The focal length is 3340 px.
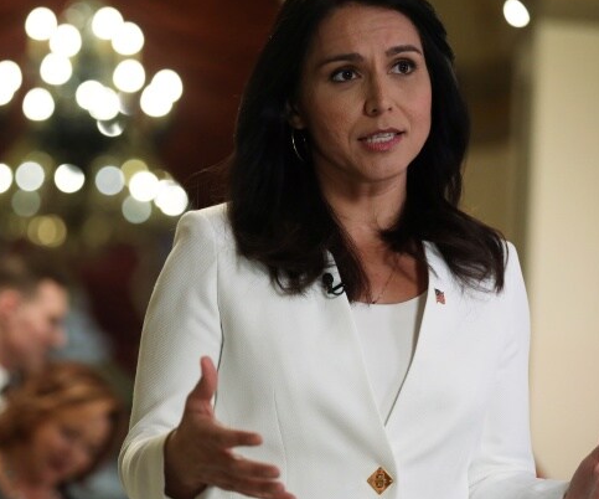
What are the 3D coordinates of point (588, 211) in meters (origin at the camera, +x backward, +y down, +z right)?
(-15.60, -0.18, 1.35)

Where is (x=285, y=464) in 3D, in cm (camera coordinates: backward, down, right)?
(-443, 29, -2)

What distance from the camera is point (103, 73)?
65.2 ft

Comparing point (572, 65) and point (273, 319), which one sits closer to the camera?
point (273, 319)

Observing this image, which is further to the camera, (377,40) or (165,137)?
(165,137)

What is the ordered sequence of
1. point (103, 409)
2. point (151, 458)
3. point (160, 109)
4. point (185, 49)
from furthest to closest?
point (185, 49), point (160, 109), point (103, 409), point (151, 458)

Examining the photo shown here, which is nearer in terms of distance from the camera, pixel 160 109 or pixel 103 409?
pixel 103 409

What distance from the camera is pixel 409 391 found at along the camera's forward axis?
4.50 metres

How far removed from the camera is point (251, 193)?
4.87m

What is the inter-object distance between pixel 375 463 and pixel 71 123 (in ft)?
56.3

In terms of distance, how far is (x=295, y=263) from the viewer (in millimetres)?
4613

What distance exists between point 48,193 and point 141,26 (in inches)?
84.5

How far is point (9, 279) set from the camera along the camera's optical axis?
15.1 metres

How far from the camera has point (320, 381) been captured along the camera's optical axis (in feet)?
14.7

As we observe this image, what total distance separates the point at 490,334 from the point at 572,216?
11.0m

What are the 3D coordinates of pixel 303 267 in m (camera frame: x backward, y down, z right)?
(-4.62, 0.02, 0.01)

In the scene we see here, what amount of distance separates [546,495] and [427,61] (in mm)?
756

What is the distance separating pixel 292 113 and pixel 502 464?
63cm

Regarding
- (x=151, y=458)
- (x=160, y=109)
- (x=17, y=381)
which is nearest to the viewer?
(x=151, y=458)

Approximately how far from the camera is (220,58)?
82.5 ft

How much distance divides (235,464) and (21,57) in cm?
2067

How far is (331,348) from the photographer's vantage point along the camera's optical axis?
4.50m

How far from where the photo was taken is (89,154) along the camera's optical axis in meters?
22.1
